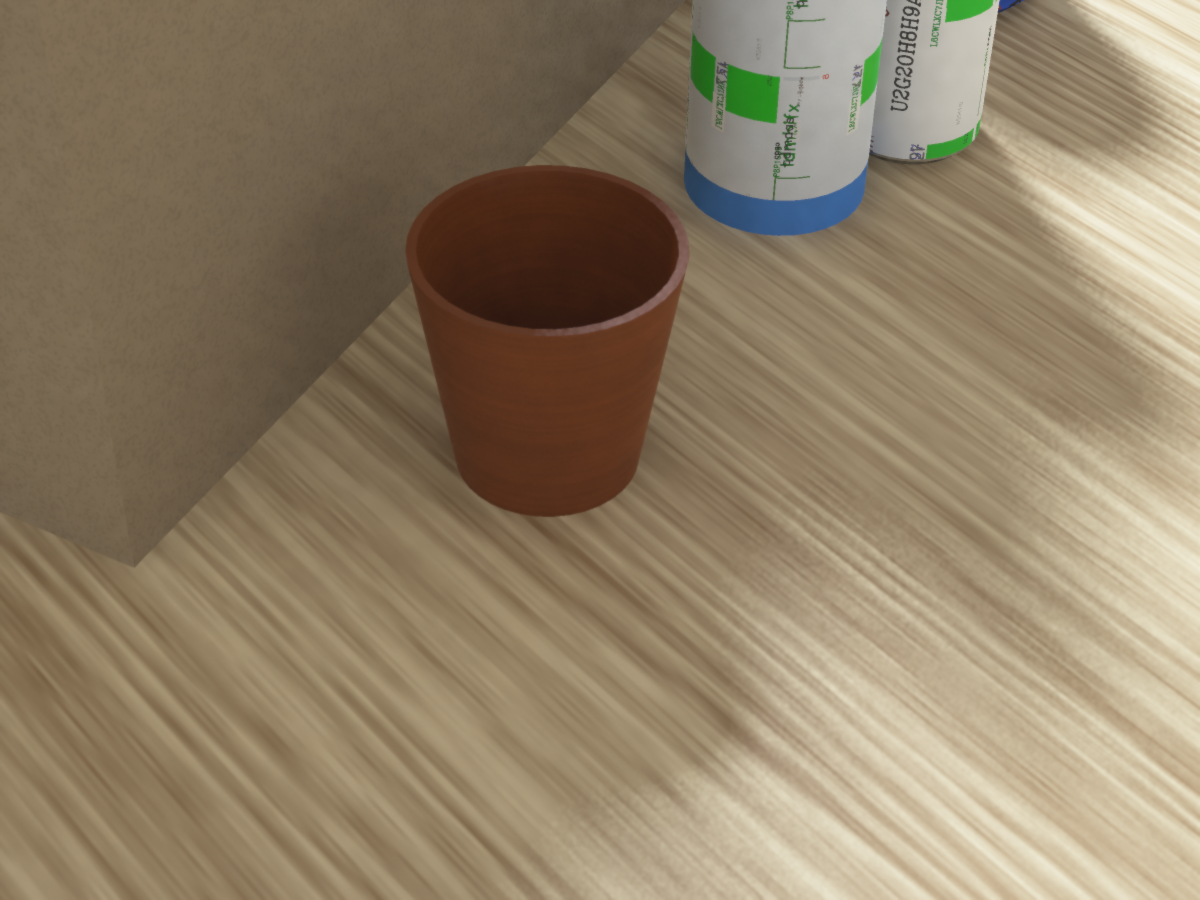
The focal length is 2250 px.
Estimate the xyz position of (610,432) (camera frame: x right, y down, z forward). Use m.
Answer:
(0.003, -0.005, 0.653)

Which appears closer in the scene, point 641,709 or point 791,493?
point 641,709

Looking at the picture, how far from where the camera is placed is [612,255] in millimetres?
680

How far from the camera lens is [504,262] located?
2.245 feet

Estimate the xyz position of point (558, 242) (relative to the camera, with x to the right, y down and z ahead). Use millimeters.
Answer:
(-13, -63, 684)

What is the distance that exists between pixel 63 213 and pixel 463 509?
16.1 cm

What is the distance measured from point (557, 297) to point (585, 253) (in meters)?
0.02

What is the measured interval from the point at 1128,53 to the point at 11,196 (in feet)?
1.54

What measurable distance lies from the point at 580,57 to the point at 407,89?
0.421ft

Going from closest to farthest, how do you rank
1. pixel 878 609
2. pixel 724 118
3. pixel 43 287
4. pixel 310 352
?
1. pixel 43 287
2. pixel 878 609
3. pixel 310 352
4. pixel 724 118

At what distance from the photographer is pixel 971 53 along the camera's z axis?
785 mm

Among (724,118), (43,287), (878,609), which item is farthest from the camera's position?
(724,118)

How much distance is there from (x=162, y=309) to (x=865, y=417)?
0.737ft

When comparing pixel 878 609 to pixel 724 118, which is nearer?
pixel 878 609

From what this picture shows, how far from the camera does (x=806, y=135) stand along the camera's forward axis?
755 mm

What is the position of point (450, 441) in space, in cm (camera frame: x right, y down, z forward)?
(-4.6, -0.3, 70.0)

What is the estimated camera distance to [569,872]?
57.7 cm

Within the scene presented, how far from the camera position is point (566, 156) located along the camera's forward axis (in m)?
0.82

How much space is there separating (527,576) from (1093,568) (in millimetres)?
166

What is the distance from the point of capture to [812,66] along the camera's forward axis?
737 millimetres

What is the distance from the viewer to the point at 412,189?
737 millimetres

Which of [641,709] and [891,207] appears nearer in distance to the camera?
[641,709]

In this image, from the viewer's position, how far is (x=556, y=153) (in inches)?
32.16
